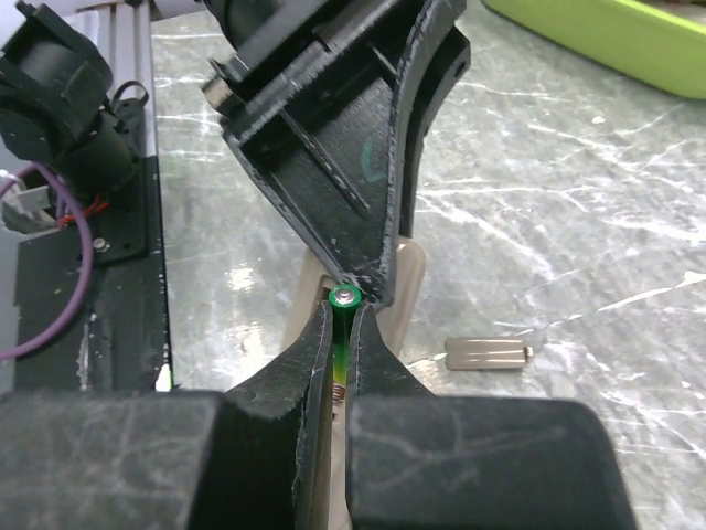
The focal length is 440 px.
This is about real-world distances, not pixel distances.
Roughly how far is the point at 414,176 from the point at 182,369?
0.249 meters

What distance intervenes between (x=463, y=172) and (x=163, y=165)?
295mm

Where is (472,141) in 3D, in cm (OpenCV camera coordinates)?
(10.9, -11.8, 42.3)

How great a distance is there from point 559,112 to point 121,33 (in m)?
0.526

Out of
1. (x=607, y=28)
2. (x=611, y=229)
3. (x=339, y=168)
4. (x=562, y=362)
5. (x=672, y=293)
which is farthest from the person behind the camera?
(x=607, y=28)

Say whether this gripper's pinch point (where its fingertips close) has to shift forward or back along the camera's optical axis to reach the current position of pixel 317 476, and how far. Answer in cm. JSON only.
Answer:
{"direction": "back", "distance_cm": 7.2}

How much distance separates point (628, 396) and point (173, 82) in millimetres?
536

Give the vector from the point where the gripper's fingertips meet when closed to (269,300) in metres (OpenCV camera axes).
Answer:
(-0.070, 0.013, 0.207)

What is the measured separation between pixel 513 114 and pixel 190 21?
1.357ft

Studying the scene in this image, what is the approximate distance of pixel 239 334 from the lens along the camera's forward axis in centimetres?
34.5

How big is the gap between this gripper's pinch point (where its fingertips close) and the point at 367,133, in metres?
0.067

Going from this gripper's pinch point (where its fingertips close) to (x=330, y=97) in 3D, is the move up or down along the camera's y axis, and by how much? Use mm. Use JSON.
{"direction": "up", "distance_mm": 80}

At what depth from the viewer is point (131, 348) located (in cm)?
34.2

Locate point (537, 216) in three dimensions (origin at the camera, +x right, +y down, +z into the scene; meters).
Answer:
(0.155, -0.040, 0.380)

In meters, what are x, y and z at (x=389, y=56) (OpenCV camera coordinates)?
(0.010, -0.074, 0.155)

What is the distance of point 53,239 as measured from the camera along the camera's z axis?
390 millimetres

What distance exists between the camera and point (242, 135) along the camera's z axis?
0.155 m

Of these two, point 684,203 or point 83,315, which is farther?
point 684,203

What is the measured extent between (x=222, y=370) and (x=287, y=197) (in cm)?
21.3

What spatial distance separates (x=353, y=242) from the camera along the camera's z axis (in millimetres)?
160

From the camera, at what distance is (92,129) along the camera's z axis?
36.1 centimetres

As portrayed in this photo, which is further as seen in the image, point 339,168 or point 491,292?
point 491,292

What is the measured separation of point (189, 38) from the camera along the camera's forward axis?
525 mm

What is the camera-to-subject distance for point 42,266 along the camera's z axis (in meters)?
0.377

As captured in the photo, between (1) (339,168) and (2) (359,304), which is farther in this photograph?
(1) (339,168)

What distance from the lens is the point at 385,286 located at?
15.7cm

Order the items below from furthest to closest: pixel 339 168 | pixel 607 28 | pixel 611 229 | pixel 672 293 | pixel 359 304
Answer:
pixel 607 28 > pixel 611 229 > pixel 672 293 > pixel 339 168 > pixel 359 304
